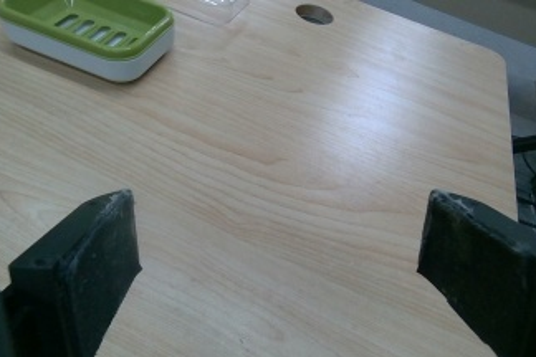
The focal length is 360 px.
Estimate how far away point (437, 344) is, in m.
0.221
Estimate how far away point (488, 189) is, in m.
0.314
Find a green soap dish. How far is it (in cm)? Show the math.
Location: (43, 28)
Opposite edges: (12, 41), (172, 41)
Span in the image = 172 − 12 = 160 px
Actual span ≈ 13.6 cm
Distance from the camera = focal length × actual span ÷ span in the image = 360 × 13.6 ÷ 160 = 30.6 cm
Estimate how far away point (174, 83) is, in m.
0.328
